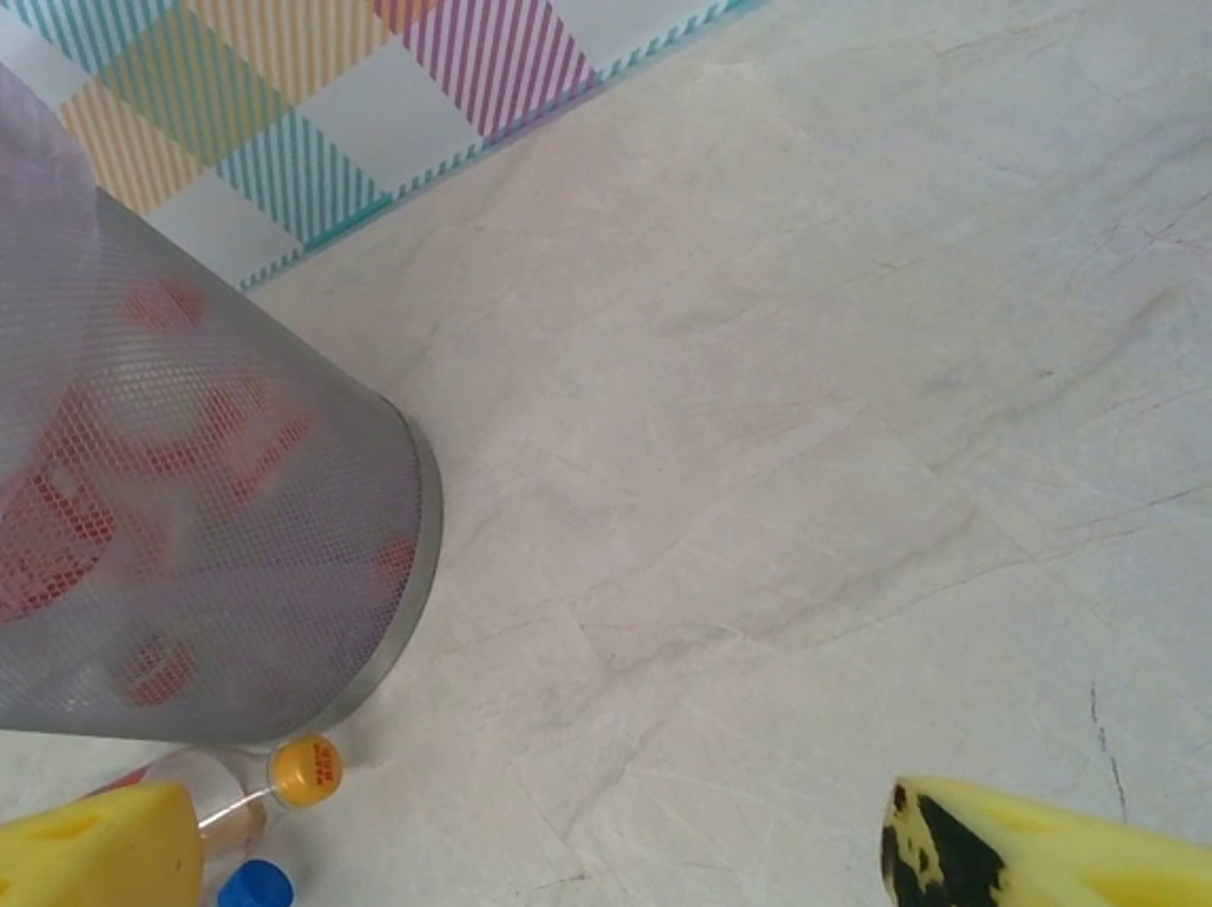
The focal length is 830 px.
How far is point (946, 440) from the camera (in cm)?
30.5
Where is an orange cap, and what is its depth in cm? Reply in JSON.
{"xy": [307, 766], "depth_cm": 37.1}
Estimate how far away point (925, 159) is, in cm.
35.1
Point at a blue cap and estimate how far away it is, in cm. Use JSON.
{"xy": [254, 897], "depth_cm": 36.5}
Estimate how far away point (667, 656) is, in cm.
33.9
